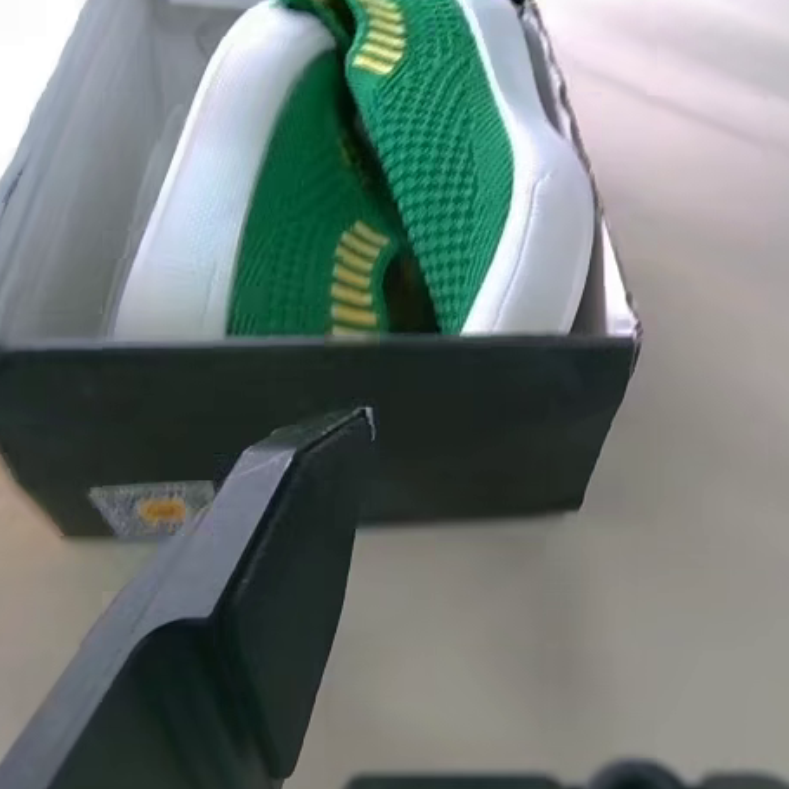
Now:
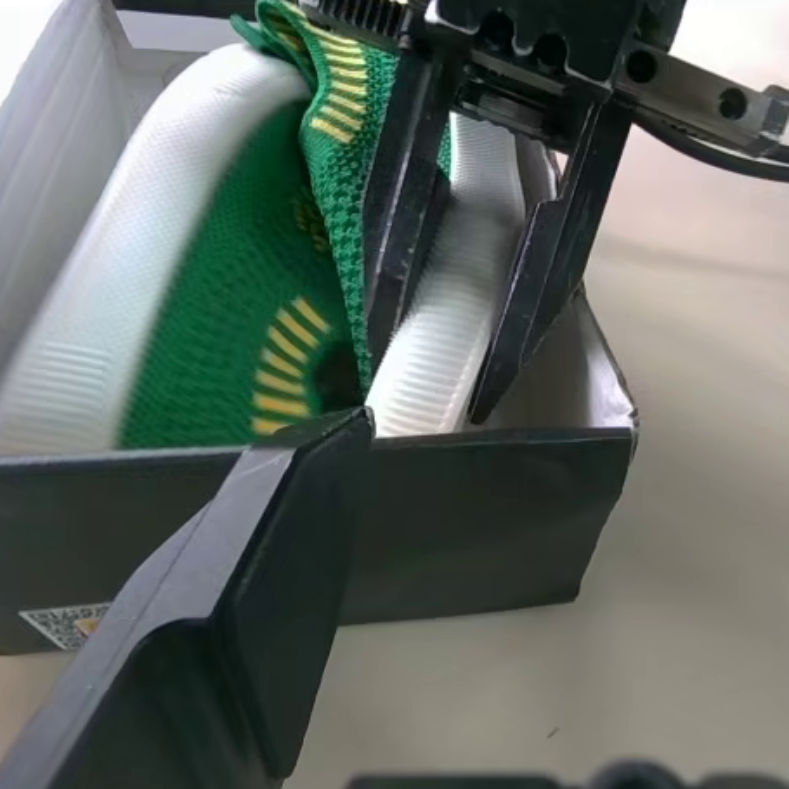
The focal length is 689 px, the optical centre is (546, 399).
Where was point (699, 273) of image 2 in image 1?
[695, 228]
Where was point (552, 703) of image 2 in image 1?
[552, 605]
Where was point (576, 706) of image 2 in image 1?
[575, 609]
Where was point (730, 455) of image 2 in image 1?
[723, 392]
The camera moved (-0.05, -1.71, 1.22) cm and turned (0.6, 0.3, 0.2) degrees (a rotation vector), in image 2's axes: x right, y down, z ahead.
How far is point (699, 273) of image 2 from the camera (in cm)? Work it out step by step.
Match in image 1: (695, 228)
Lens distortion: small
Corrected for the turn = (695, 228) rotated by (-0.6, -0.3, -0.2) degrees = (690, 235)
Parallax in y = 235 − 273 = -38 px
Pixels from centre = 235 − 399 = -164 px
Depth = (focal length × move down − pixels from centre × move ahead) / parallax = (689 × (-1.71) − (-164) × 1.22) / (-38) = (-1178.19 − (-200.08)) / (-38) = -978.11 / (-38) = 25.7 cm
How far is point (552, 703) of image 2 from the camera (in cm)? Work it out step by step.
Match in image 1: (552, 605)
Lens distortion: small
Corrected for the turn = (552, 605) rotated by (-0.6, -0.3, -0.2) degrees = (549, 613)
Parallax in y = 613 − 703 = -90 px
Pixels from centre = 613 − 399 = 214 px
Depth = (focal length × move down − pixels from centre × move ahead) / parallax = (689 × (-1.71) − 214 × 1.22) / (-90) = (-1178.19 − 261.08) / (-90) = -1439.27 / (-90) = 16.0 cm
